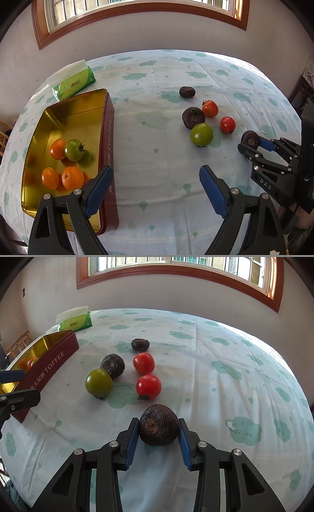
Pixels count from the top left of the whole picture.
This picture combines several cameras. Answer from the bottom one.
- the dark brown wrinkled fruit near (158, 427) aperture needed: 3.7 cm.
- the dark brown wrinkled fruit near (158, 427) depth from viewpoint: 10.0 cm.
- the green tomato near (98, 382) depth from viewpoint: 13.1 cm.
